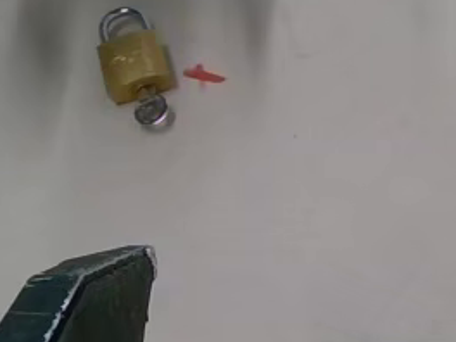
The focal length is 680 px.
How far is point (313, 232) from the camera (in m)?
0.22
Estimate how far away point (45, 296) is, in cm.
7.2
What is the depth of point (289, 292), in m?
0.21
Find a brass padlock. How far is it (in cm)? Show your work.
Pixel: (139, 73)
Opposite edges: (103, 81), (167, 58)
Span in pixels = sqrt((167 - 103)^2 + (81 - 58)^2) = 68 px
Real span: about 2.4 cm
Distance from the camera = focal length * real span / span in pixels = 680 * 2.4 / 68 = 24.0 cm
